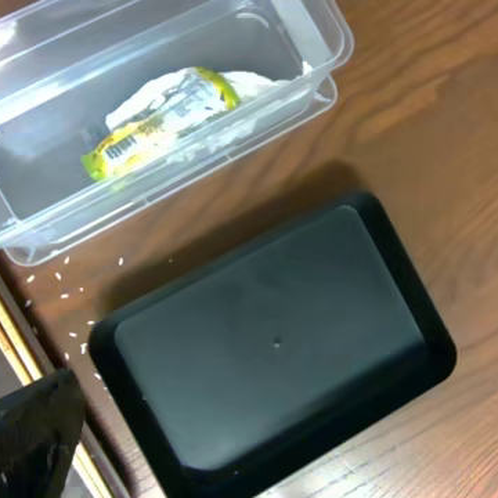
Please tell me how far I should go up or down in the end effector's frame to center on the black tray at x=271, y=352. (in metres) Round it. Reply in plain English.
It's 0.18m down in the gripper's frame.
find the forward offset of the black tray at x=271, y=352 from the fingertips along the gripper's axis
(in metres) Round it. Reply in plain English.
Around 0.26m to go.
